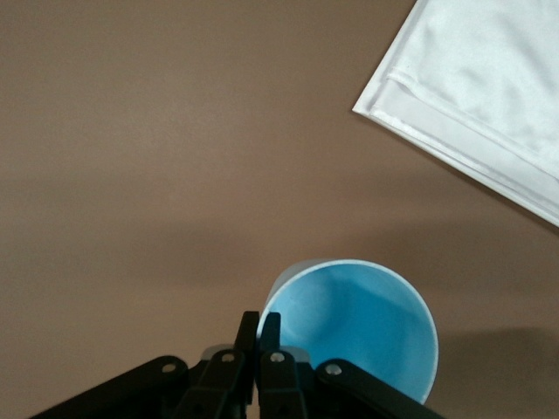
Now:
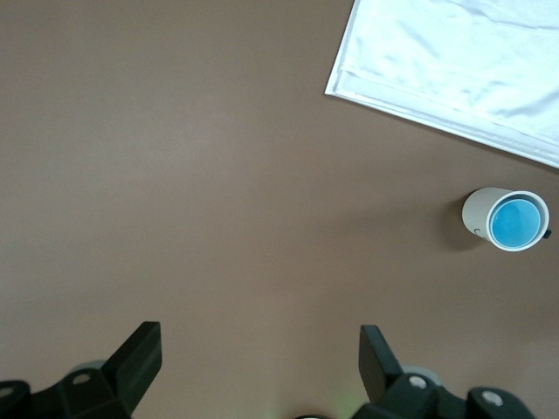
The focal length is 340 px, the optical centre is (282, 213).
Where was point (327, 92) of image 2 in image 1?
[356, 108]
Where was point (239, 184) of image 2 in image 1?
[191, 220]
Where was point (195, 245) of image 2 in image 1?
[109, 293]
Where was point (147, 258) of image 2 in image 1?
[37, 295]
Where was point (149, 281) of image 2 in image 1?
[35, 327]
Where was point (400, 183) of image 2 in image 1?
[438, 275]
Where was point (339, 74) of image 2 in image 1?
[383, 84]
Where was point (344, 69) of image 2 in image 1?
[393, 77]
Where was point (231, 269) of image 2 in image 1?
[155, 338]
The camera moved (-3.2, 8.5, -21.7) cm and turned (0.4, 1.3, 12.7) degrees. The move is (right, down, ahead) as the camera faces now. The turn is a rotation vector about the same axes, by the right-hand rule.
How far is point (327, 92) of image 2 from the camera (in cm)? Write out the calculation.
Match in image 1: (356, 108)
Lens distortion: small
Corrected for the turn = (356, 108) rotated by (-0.4, -1.3, -12.7) degrees = (323, 98)
Disparity in y = 98 - 92 = 6 px, too small to triangulate
Estimated depth ≈ 56.1 cm
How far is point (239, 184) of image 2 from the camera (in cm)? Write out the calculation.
Match in image 1: (191, 220)
Lens distortion: small
Corrected for the turn = (191, 220) rotated by (-0.4, -1.3, -12.7) degrees = (187, 243)
Disparity in y = 243 - 184 = 59 px
Pixels from centre = 243 - 213 = 30 px
Depth = (focal length × move down - pixels from centre × move ahead) / disparity = (340 × 8.5 - 30 × (-21.7)) / 59 = (2890 - (-651)) / 59 = 3541 / 59 = 60.0 cm
